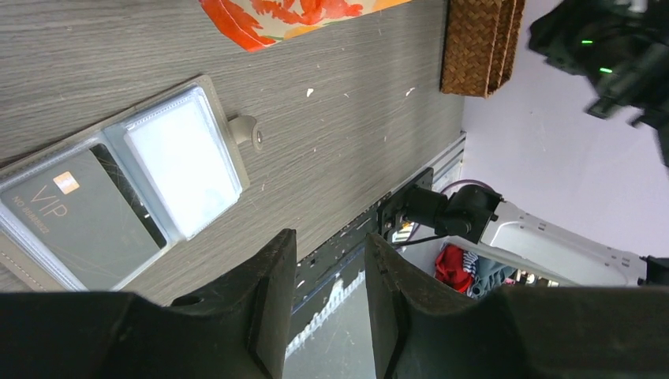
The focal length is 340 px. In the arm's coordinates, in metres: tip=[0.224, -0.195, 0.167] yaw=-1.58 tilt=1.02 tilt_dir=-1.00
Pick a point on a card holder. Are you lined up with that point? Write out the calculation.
Card holder: pixel (119, 189)
Going straight down, the gripper lands at: (162, 172)
Offset right in the image ≈ -0.027 m
Offset up in the image ≈ -0.005 m
Image right, in the arm's axes = (cos(yaw), sin(yaw)) = (cos(-1.58), sin(-1.58)) = (-0.009, -1.000)
Image up, in the arm's axes = (-sin(yaw), cos(yaw)) = (1.000, -0.009)
Move = offset right · image right + offset up · image up = -0.027 · (-0.009, -1.000) + (-0.005) · (1.000, -0.009) = (-0.005, 0.027) m
Target = tip + move = (0.224, -0.195) + (-0.005, 0.027) = (0.219, -0.168) m
Distance to move = √((-0.005)² + 0.027²) = 0.027 m
Lined up (within 0.02 m)? 0.027 ≥ 0.02, so no
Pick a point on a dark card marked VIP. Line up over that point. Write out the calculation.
Dark card marked VIP: pixel (78, 214)
Going straight down, the gripper lands at: (162, 172)
Offset right in the image ≈ -0.051 m
Offset up in the image ≈ -0.012 m
Image right, in the arm's axes = (cos(yaw), sin(yaw)) = (cos(-1.58), sin(-1.58)) = (-0.009, -1.000)
Image up, in the arm's axes = (-sin(yaw), cos(yaw)) = (1.000, -0.009)
Move = offset right · image right + offset up · image up = -0.051 · (-0.009, -1.000) + (-0.012) · (1.000, -0.009) = (-0.012, 0.051) m
Target = tip + move = (0.224, -0.195) + (-0.012, 0.051) = (0.212, -0.144) m
Distance to move = √((-0.012)² + 0.051²) = 0.052 m
Lined up before the move (within 0.02 m)? 0.052 ≥ 0.02, so no
